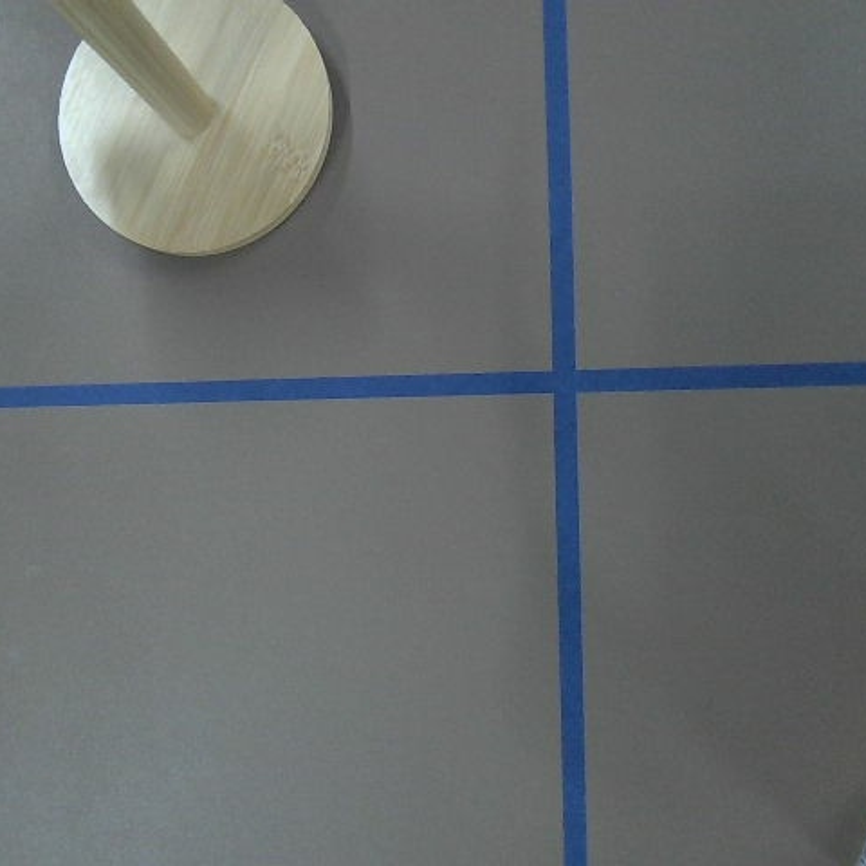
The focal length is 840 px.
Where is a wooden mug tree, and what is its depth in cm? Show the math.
Position in the image: (195, 118)
Opposite edges: (60, 128), (331, 128)
Apparent span = 331 - 60 = 271 px
Physical span ~ 12.6 cm
Distance = focal length * physical span / apparent span = 840 * 12.6 / 271 = 39.1 cm
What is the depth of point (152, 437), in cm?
39.4
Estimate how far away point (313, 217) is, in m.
0.383
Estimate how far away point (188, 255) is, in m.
0.380
